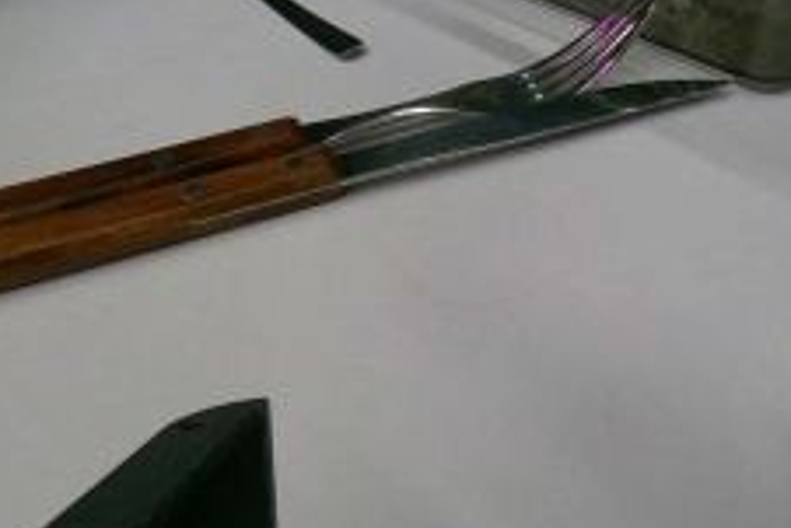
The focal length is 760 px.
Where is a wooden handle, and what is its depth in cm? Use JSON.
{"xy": [40, 250], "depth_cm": 18.5}
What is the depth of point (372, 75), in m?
0.24
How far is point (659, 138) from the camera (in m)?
0.20
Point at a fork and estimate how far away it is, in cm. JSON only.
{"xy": [568, 71], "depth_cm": 21.4}
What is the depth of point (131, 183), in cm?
19.7
